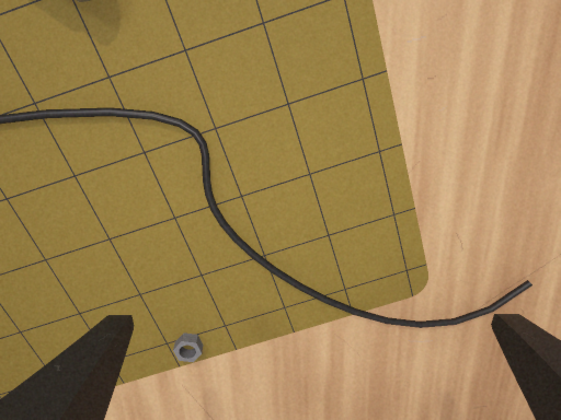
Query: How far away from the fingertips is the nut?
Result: approximately 4.6 in
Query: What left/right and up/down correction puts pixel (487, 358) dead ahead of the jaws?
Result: right 4.3 in / down 3.8 in
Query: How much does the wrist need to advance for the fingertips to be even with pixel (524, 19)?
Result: approximately 3.5 in
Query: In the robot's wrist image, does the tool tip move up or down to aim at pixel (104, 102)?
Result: up
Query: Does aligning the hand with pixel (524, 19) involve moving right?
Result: yes
